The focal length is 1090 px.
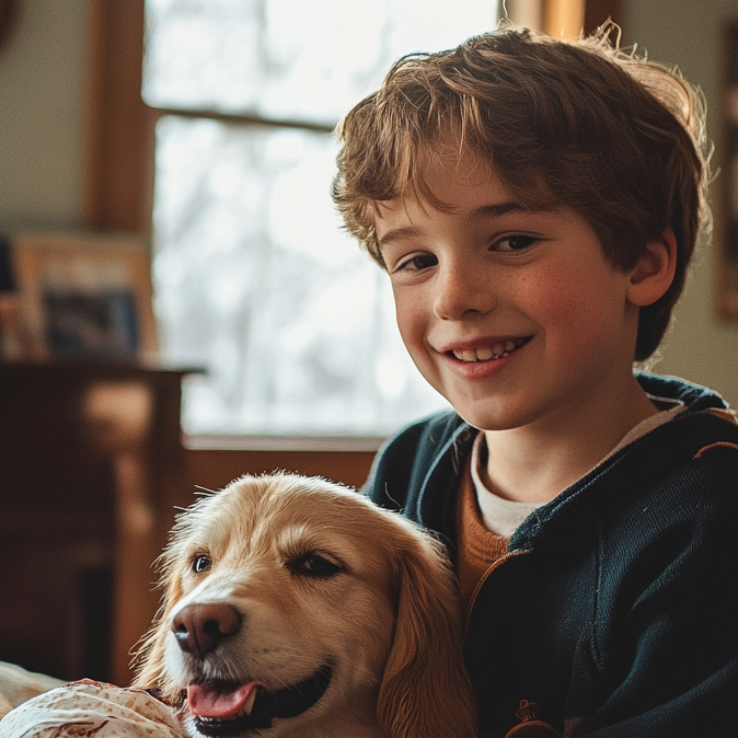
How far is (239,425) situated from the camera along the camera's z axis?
3.03m

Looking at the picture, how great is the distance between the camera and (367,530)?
1.01 m

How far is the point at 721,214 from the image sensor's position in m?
3.44

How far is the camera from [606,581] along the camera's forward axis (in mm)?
965

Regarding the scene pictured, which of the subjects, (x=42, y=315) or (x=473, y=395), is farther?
(x=42, y=315)

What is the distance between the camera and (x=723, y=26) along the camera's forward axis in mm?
3410

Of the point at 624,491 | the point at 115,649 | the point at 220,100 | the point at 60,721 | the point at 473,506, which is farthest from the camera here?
the point at 220,100

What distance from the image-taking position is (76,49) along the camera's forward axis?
2.72 metres

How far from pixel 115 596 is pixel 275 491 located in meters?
1.50

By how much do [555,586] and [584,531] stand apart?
0.06m

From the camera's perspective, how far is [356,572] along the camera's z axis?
0.98 meters

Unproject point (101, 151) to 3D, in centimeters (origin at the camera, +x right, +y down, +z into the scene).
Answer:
(-66, -53, 276)

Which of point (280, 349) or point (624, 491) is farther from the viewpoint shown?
point (280, 349)

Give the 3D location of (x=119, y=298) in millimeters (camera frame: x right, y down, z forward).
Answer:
(-596, -169, 2680)

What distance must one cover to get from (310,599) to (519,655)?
0.22 meters

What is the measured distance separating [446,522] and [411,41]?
2.28 m

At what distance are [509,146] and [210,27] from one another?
216cm

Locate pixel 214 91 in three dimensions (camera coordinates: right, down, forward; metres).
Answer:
(-0.42, -0.75, 3.01)

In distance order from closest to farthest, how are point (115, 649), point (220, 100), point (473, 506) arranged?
point (473, 506) < point (115, 649) < point (220, 100)

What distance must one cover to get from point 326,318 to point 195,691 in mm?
2261

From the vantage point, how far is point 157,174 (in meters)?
2.92

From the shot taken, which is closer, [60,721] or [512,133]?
[60,721]

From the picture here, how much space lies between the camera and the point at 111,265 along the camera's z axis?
8.83 ft
